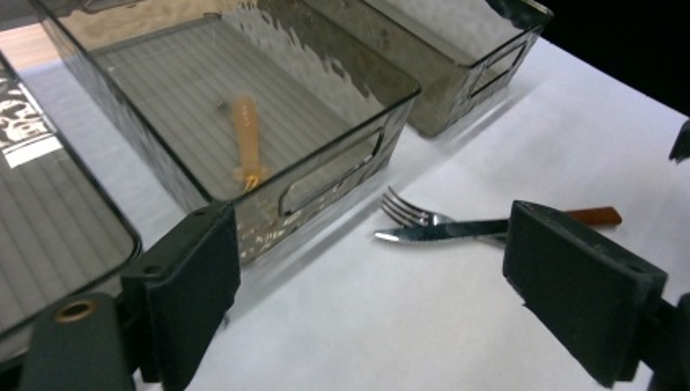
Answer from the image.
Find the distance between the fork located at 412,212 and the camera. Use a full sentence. The camera sees the fork located at 412,212 at a depth of 26.2cm.
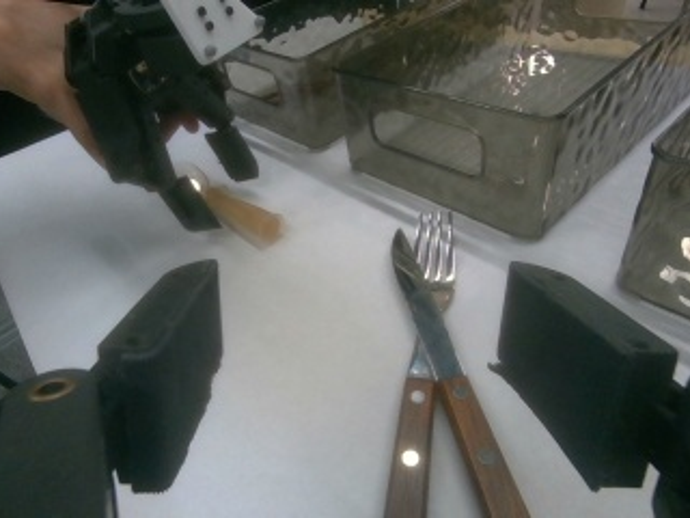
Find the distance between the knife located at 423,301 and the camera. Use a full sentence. The camera sees the knife located at 423,301 at a depth of 23.9cm.
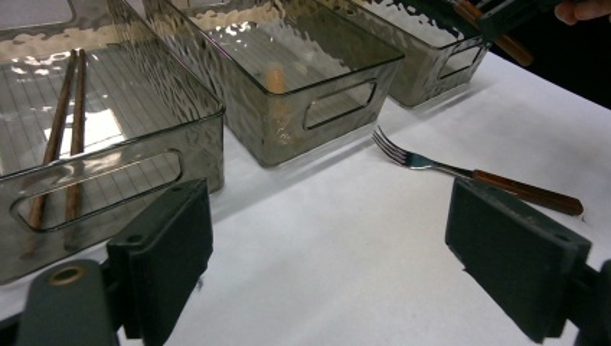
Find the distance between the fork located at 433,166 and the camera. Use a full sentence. The camera sees the fork located at 433,166 at a depth of 29.9cm.
